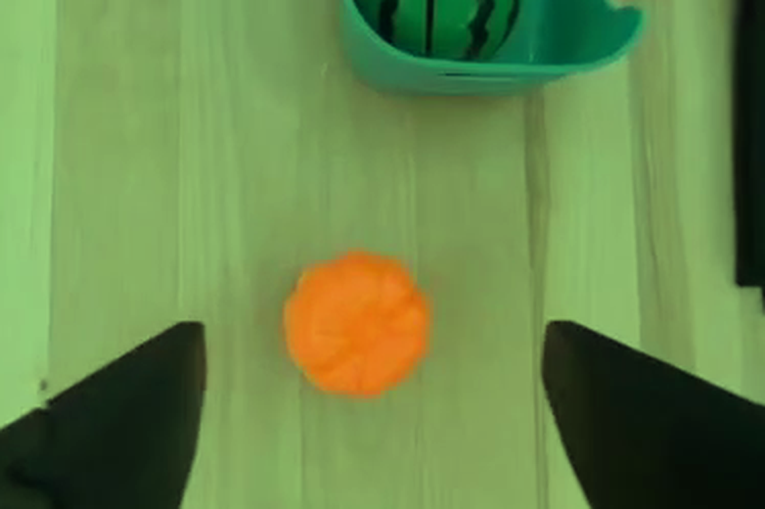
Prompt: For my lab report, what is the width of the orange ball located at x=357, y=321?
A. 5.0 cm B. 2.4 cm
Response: A. 5.0 cm

